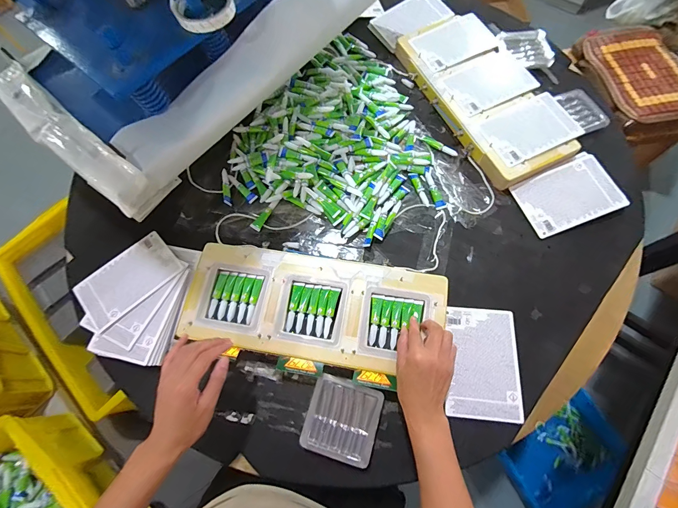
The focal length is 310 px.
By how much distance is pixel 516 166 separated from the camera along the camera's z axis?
0.58m

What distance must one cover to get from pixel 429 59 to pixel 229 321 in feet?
2.21

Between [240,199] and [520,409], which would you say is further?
[240,199]

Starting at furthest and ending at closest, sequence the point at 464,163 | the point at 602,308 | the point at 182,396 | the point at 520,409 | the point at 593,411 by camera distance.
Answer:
1. the point at 593,411
2. the point at 464,163
3. the point at 602,308
4. the point at 520,409
5. the point at 182,396

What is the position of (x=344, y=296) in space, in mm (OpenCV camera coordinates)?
(10, 71, 518)

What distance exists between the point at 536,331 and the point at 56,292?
3.624 ft

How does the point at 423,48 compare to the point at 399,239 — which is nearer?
the point at 399,239

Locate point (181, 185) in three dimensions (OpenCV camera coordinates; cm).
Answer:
(-32.6, -14.2, 65.0)

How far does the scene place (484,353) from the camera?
512 millimetres

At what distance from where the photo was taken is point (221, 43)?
51.8 cm

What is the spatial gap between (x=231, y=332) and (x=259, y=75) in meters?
0.43

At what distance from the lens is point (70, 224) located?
0.63 m

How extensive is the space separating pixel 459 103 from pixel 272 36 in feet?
1.25

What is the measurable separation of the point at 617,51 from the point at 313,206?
104.6 centimetres

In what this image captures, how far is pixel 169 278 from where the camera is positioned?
0.57 meters

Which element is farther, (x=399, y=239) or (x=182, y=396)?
(x=399, y=239)

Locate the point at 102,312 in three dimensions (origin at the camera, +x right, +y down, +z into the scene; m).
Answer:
(-0.408, 0.101, 0.542)

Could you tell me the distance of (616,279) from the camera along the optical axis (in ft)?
1.80

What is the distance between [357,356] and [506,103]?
571mm

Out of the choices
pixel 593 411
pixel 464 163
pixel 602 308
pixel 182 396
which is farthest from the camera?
pixel 593 411

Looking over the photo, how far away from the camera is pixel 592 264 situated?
547 millimetres

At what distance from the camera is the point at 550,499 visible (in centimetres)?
103.0

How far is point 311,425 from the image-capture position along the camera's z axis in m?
0.46
